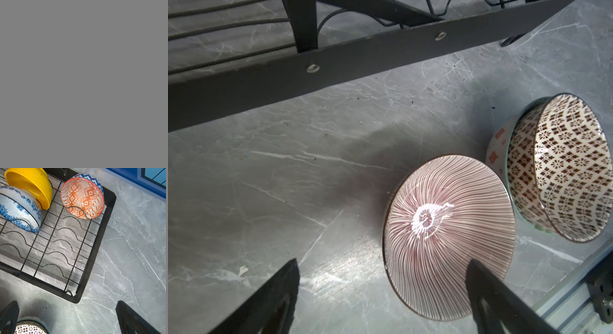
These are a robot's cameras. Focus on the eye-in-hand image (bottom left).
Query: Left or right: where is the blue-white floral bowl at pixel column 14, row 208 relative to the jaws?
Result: left
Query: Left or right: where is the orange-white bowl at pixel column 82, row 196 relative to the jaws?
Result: right
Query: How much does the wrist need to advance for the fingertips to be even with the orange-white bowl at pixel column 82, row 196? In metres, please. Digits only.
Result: 0.262
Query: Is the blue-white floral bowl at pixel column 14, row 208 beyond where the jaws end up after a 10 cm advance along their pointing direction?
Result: Yes
